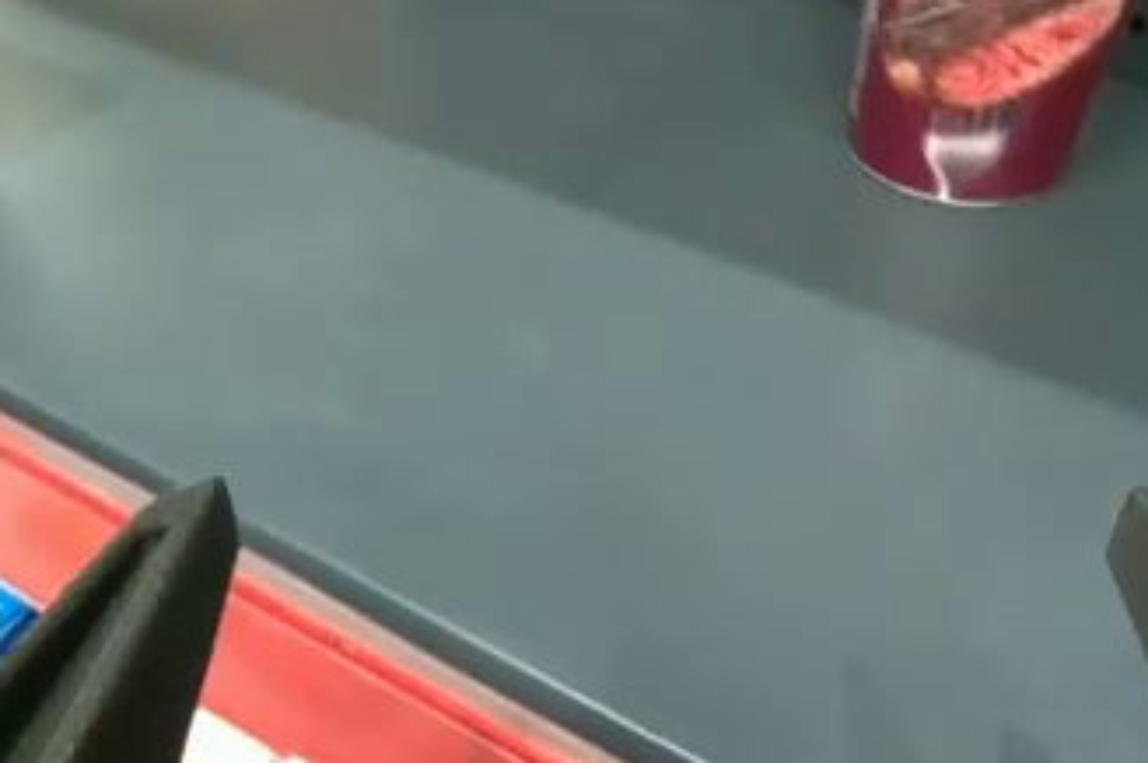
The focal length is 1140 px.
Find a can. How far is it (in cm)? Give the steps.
Location: (999, 1)
Opposite edges: (864, 38), (1103, 72)
Size in the image = √((1103 - 864)² + (72 - 38)²) = 241 px
Actual size ≈ 6.9 cm
Distance = focal length · actual size / size in the image = 1140 · 6.9 / 241 = 32.6 cm
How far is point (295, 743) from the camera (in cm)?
27.6
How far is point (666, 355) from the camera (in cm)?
31.6
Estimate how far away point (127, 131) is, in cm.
36.7
